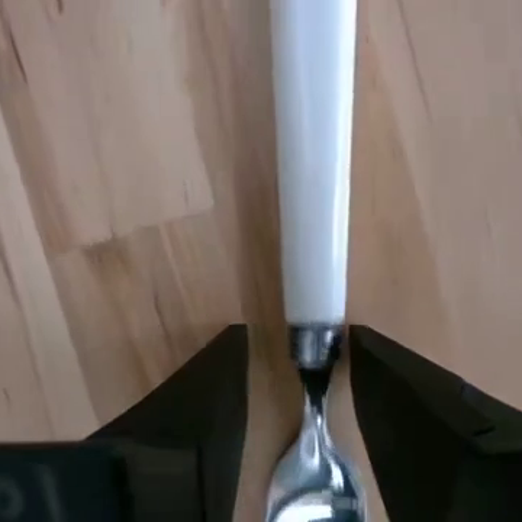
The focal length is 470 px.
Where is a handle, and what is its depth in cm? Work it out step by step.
Location: (321, 113)
Endpoints: (279, 163), (350, 163)
Size in pixels = 350 - 279 = 71 px
True size ≈ 1.4 cm
Depth = focal length · true size / size in pixels = 470 · 1.4 / 71 = 9.3 cm
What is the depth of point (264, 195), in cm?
10.4
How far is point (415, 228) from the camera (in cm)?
10.1
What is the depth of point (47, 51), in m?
0.105
